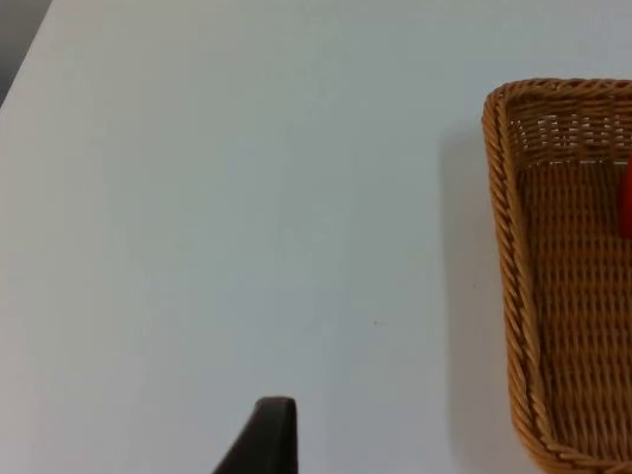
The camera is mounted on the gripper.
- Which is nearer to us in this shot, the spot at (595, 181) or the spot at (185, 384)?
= spot at (185, 384)
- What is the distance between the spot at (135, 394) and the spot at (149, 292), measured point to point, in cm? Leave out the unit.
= 7.7
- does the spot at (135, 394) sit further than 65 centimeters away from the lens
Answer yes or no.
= No.
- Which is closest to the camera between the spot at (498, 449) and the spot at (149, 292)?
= spot at (498, 449)
